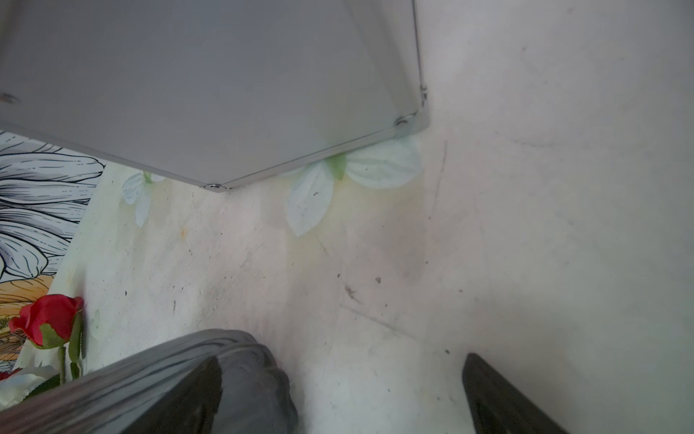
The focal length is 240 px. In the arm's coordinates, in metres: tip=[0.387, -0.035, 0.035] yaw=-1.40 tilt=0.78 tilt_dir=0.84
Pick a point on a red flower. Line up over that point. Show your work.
Red flower: pixel (54, 311)
Going straight down, the gripper lands at: (369, 346)
Gap right in the image ≈ -0.419 m
Gap up in the image ≈ -0.026 m (measured in the arm's xy plane; from this camera angle, the point appears above the landing spot)
Image right, in the arm's axes = (cos(yaw), sin(yaw)) = (cos(-1.40), sin(-1.40)) = (0.170, -0.985)
Image up, in the arm's axes = (-sin(yaw), cos(yaw)) = (0.985, 0.170)
Move = gap right · image right + gap up · image up = -0.419 · (0.170, -0.985) + (-0.026) · (0.985, 0.170) = (-0.097, 0.408) m
Target = tip + move = (0.387, -0.035) + (-0.097, 0.408) = (0.290, 0.373) m
Length of the move = √((-0.097)² + 0.408²) = 0.419 m
Lined up already (within 0.02 m)? 0.419 ≥ 0.02, so no
